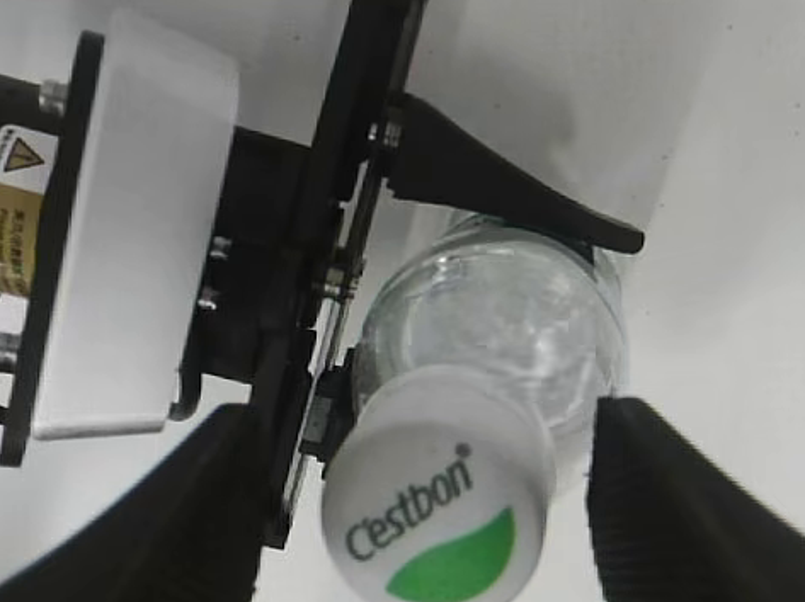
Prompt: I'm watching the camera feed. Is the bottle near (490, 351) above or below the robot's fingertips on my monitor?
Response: Above.

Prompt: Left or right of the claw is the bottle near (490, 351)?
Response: Right.

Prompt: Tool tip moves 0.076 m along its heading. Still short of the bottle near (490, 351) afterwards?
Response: Nope.

